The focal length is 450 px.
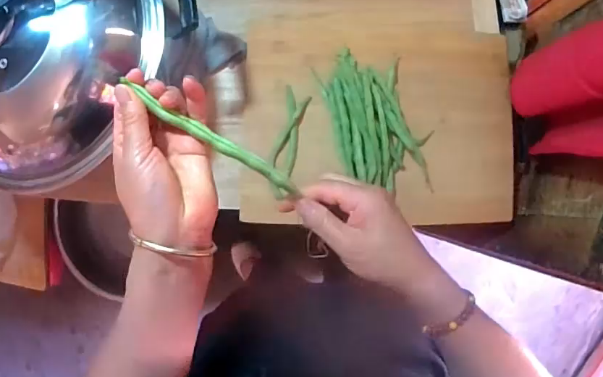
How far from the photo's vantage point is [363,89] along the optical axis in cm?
63.5

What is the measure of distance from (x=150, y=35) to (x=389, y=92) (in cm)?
35.5

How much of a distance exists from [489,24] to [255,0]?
1.365ft

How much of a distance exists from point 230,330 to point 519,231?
49.6 cm

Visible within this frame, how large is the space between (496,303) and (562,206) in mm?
980

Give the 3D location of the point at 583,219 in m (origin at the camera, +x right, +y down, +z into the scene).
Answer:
(0.397, 0.060, 0.541)

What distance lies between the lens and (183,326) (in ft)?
1.034

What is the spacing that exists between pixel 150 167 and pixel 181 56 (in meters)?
0.417

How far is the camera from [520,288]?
1.419 meters

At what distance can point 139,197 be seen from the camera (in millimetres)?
283

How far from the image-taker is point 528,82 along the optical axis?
0.614 meters

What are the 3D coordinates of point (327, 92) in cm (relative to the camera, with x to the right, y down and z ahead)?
(4.0, -14.2, 65.4)

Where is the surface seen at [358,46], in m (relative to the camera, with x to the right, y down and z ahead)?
(0.092, -0.220, 0.675)

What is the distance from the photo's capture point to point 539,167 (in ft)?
2.387

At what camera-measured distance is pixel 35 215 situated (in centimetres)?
86.3

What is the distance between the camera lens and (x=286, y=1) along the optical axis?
27.16 inches

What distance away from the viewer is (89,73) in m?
0.459
